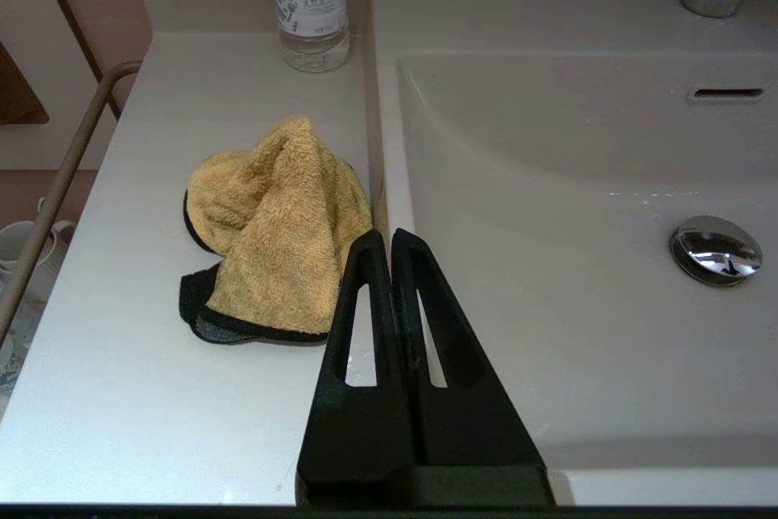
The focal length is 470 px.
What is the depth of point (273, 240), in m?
0.271
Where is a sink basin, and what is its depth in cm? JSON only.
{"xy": [569, 181], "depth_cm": 45.6}
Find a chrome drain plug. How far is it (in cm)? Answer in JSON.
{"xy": [714, 249], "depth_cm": 40.0}
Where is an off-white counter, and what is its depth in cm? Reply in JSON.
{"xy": [122, 375], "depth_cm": 28.4}
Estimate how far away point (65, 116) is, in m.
0.613
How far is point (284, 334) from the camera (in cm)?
27.5
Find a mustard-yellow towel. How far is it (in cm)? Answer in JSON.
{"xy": [277, 231], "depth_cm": 26.9}
